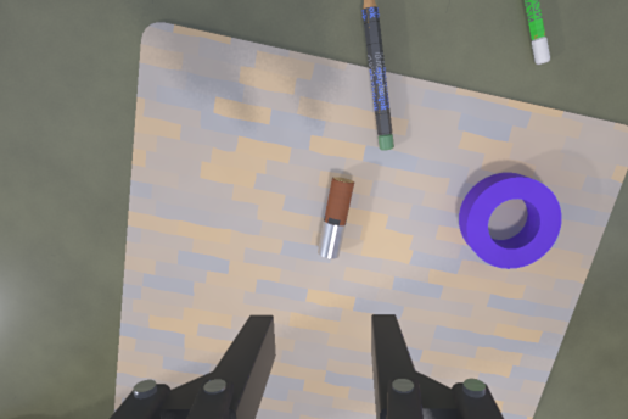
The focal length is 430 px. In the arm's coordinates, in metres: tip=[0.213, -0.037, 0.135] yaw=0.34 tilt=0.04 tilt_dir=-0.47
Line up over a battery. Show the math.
Battery: at (335, 217)
Going straight down, the gripper lands at: (331, 219)
Gap right in the image ≈ 0.002 m
Gap up in the image ≈ 0.002 m
Image right, in the arm's axes = (cos(yaw), sin(yaw)) = (cos(0.34), sin(0.34)) = (0.943, 0.333)
Image up, in the arm's axes = (-sin(yaw), cos(yaw)) = (-0.333, 0.943)
Move = gap right × image right + gap up × image up = 0.002 × (0.943, 0.333) + 0.002 × (-0.333, 0.943) = (0.001, 0.003) m
Goal = tip + move = (0.213, -0.037) + (0.001, 0.003) = (0.214, -0.034) m
Distance to move = √(0.001² + 0.003²) = 0.003 m
Lined up to begin with (within 0.02 m)? 0.003 < 0.02, so yes
